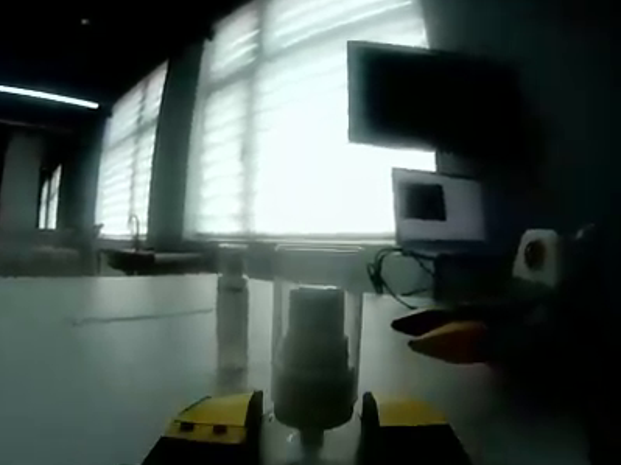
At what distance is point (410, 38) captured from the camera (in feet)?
4.450

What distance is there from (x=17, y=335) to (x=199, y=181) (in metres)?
2.082

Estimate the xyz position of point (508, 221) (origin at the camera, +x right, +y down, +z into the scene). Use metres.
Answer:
(0.657, -0.044, 0.957)

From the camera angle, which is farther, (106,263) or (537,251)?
(106,263)

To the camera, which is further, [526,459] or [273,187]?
[273,187]

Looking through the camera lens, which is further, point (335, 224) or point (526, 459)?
point (335, 224)

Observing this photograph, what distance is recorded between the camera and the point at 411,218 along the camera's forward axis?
95.9 centimetres

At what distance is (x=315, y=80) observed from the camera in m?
1.689

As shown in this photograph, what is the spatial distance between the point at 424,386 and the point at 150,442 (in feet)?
0.736

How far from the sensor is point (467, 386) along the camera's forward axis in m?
0.246

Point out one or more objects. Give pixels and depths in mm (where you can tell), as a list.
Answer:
- clear cover (315, 311)
- dark monitor (419, 94): 936 mm

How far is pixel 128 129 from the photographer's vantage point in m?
3.220

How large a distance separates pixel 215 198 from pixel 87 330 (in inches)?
71.91

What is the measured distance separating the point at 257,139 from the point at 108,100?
2997mm

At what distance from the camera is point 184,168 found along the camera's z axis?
7.855 ft

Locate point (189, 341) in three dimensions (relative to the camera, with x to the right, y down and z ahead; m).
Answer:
(-0.151, 0.135, 0.376)

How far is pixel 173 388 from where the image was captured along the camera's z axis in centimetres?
23.5

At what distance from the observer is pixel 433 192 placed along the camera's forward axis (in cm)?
99.6
